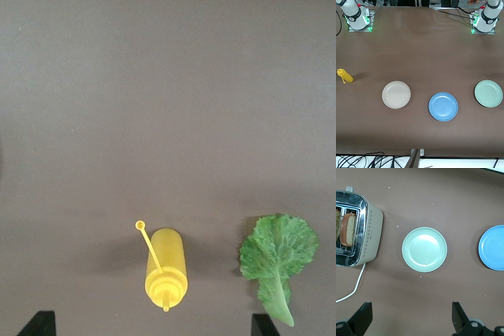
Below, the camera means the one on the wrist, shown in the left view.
Counting only the direction the gripper points, the lettuce at pixel 278,251 is ahead of the jaw tips by 0.326 m.
